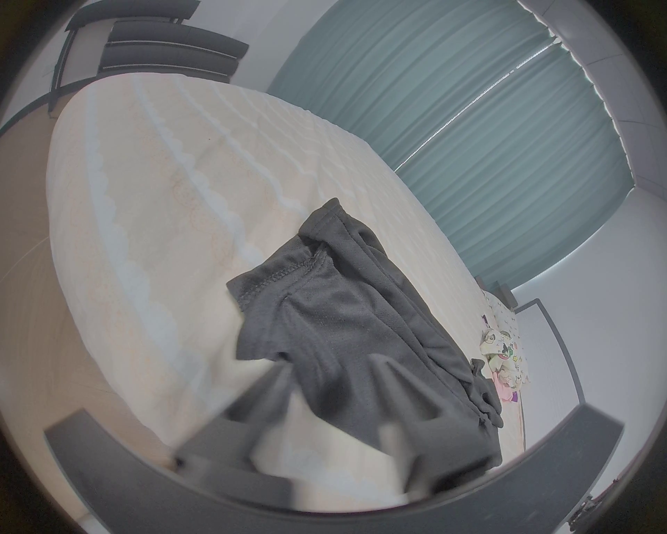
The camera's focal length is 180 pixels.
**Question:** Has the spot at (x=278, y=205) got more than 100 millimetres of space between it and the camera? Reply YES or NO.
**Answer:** YES

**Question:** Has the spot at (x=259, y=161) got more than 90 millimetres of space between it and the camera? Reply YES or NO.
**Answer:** YES

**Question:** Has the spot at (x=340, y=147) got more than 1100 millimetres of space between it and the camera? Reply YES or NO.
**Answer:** NO

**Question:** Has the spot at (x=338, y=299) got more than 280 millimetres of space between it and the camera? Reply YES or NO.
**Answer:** NO

